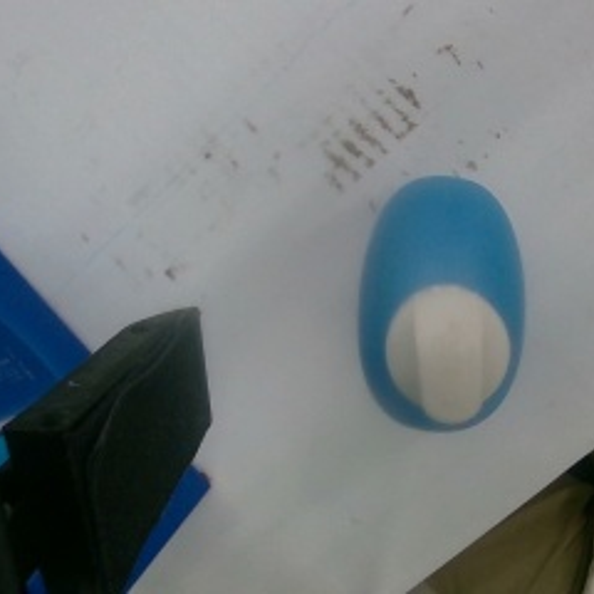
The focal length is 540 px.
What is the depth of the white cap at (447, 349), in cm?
14.1
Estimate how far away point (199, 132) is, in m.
0.32
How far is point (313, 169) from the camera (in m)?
0.32
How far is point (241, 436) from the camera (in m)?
0.35
